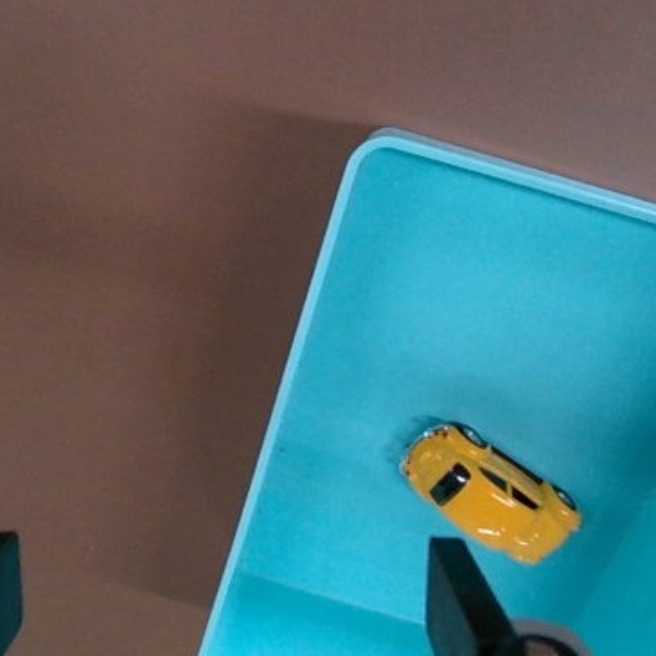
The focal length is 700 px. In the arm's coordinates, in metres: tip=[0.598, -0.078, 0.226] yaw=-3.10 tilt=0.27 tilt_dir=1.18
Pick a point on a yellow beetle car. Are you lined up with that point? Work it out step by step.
Yellow beetle car: at (489, 493)
Going straight down, the gripper lands at: (297, 264)
Gap right in the picture ≈ 0.107 m
Gap up in the picture ≈ -0.118 m
Picture right, in the arm's axes = (cos(yaw), sin(yaw)) = (cos(-3.10), sin(-3.10)) = (-0.999, -0.042)
Picture up, in the arm's axes = (-sin(yaw), cos(yaw)) = (0.042, -0.999)
Move = gap right × picture right + gap up × picture up = 0.107 × (-0.999, -0.042) + (-0.118) × (0.042, -0.999) = (-0.112, 0.113) m
Target = tip + move = (0.598, -0.078) + (-0.112, 0.113) = (0.486, 0.035) m
Length of the move = √((-0.112)² + 0.113²) = 0.159 m
Lined up (within 0.02 m)? 0.159 ≥ 0.02, so no
